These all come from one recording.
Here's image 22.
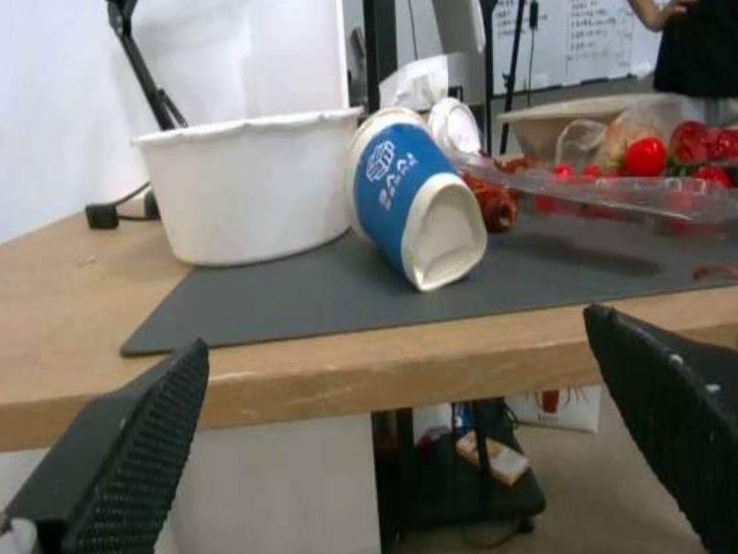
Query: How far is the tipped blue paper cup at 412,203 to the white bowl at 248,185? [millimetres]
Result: 144
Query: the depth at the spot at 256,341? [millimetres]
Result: 257
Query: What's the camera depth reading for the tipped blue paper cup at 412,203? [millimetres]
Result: 289
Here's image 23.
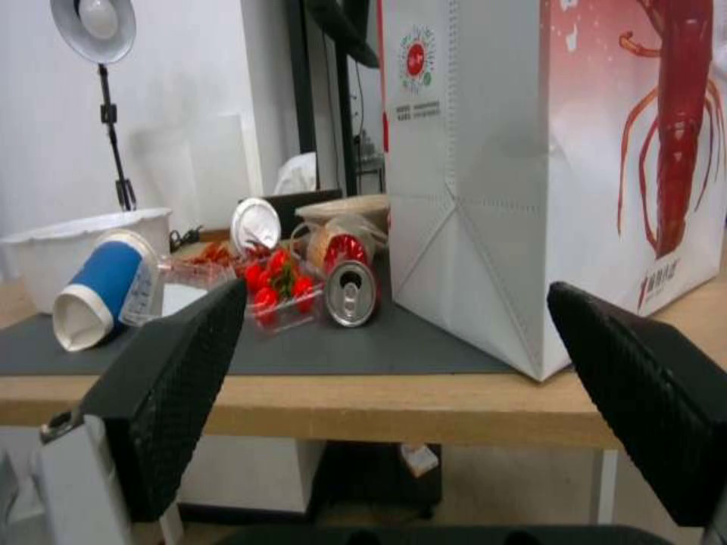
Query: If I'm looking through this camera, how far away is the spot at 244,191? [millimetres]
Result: 901
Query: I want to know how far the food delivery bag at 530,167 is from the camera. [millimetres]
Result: 229
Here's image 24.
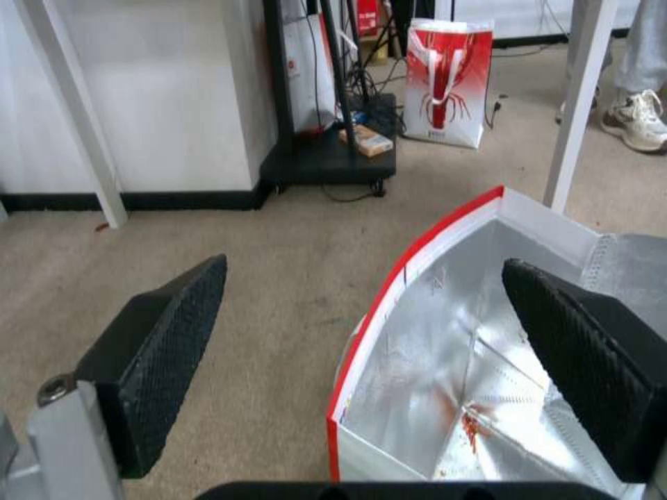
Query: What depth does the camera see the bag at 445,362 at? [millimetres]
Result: 389
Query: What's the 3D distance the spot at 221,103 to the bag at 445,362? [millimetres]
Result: 772
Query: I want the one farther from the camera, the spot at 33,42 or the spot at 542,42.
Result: spot at 542,42
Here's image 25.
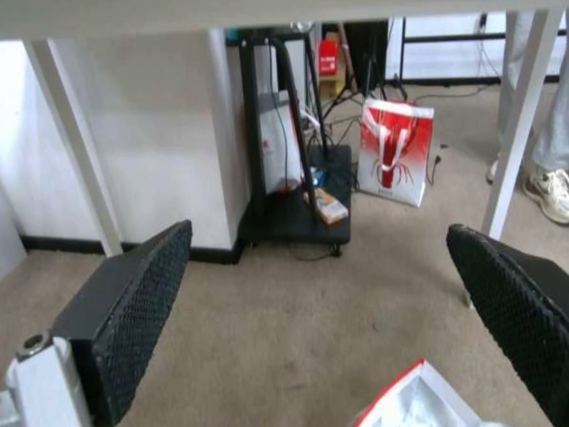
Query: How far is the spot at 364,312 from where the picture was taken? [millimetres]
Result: 935
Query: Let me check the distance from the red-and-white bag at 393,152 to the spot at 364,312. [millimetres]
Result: 580
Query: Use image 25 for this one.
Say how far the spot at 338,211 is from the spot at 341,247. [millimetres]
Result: 101
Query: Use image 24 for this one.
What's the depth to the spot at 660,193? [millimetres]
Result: 883
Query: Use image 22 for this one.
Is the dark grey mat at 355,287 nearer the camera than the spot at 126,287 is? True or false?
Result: True
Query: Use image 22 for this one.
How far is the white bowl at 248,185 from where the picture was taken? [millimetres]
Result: 361
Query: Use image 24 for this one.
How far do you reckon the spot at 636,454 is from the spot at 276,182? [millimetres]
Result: 1031
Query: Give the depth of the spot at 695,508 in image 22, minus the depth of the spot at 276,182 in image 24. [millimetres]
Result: -972
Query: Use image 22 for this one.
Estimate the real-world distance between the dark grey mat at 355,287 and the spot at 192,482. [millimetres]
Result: 816
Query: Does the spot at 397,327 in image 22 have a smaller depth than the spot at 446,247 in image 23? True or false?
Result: True
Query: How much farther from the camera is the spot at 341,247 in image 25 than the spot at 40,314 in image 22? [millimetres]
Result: 831
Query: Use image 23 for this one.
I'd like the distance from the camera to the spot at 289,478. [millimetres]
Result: 1110
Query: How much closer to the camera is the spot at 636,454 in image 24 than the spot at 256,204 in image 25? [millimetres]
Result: 1086
